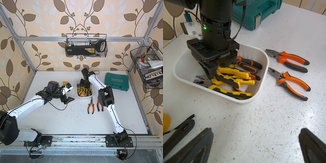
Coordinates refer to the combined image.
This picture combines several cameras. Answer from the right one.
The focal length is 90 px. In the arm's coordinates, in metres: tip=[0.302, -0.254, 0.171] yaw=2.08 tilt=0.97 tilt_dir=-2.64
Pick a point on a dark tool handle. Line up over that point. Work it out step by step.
Dark tool handle: pixel (173, 139)
Spot straight below the gripper: (256, 133)
Offset right in the image ≈ -0.197 m
Offset up in the image ≈ -0.012 m
Image right, in the arm's axes = (cos(yaw), sin(yaw)) = (cos(2.08), sin(2.08)) = (-0.487, 0.873)
Image up, in the arm's axes = (-sin(yaw), cos(yaw)) = (-0.873, -0.487)
Move = offset right × image right + offset up × image up = -0.197 × (-0.487, 0.873) + (-0.012) × (-0.873, -0.487) = (0.106, -0.166) m
Goal = tip + move = (0.302, -0.254) + (0.106, -0.166) = (0.408, -0.420) m
Length of the move = √(0.106² + (-0.166)²) = 0.197 m
Lined up already (within 0.02 m)? 0.197 ≥ 0.02, so no
